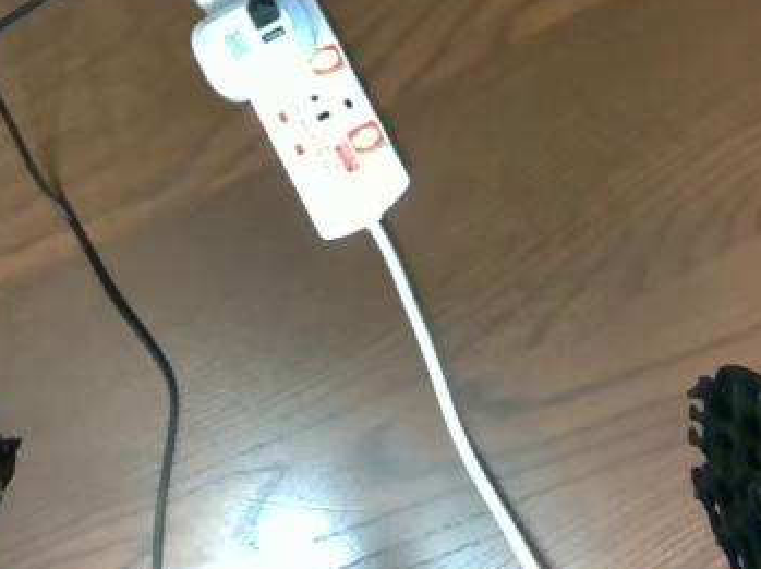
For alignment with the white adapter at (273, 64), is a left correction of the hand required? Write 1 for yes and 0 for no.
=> 1
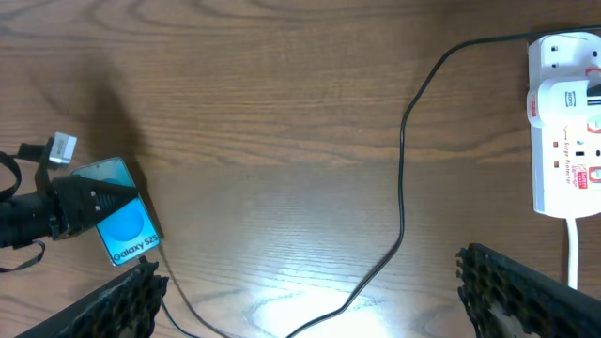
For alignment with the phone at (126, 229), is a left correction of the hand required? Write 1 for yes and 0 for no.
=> 1
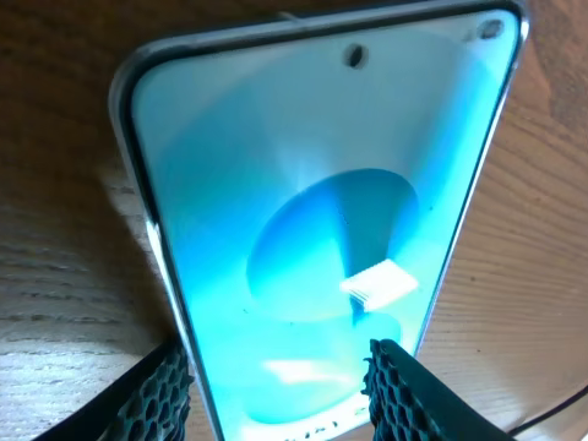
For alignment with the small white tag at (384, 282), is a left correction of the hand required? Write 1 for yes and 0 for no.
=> 0
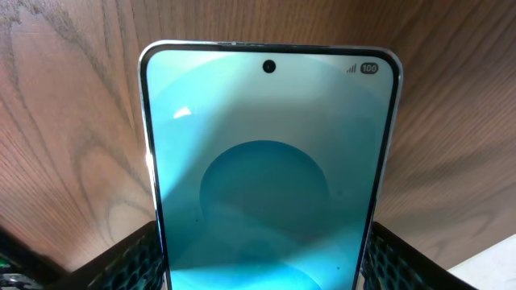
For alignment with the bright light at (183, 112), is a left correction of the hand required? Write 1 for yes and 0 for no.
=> 1
